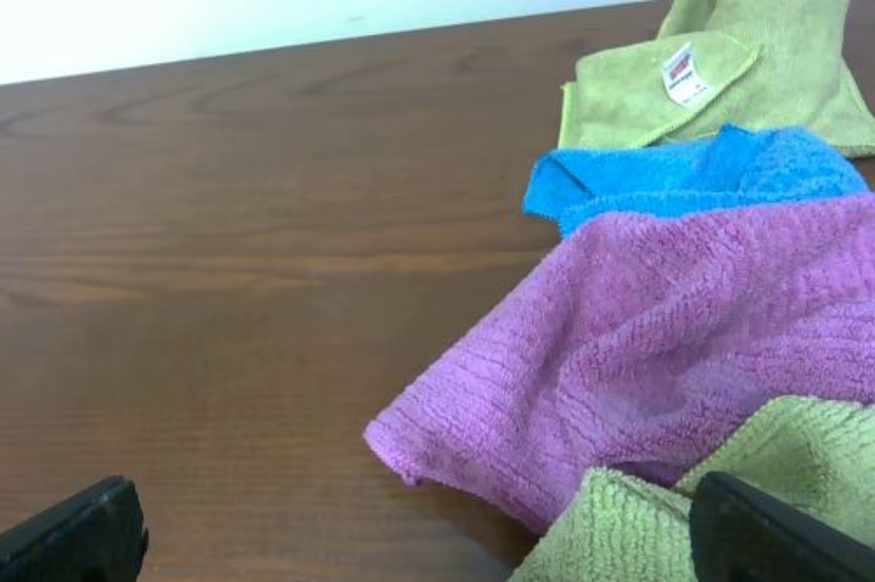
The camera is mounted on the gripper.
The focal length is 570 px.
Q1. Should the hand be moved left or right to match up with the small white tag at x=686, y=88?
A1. Hmm, right.

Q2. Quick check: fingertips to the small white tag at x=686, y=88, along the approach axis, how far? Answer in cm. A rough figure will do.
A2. It's 29 cm.

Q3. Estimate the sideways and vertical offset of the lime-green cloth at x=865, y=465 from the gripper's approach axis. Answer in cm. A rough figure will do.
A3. Go 13 cm to the right and 4 cm down.

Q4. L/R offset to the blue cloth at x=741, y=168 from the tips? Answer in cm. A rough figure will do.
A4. It comes to 18 cm to the right.

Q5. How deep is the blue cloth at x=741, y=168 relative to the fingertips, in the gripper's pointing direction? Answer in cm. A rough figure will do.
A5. 24 cm more.

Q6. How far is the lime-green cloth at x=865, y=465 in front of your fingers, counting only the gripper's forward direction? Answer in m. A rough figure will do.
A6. 0.06 m along the approach axis.

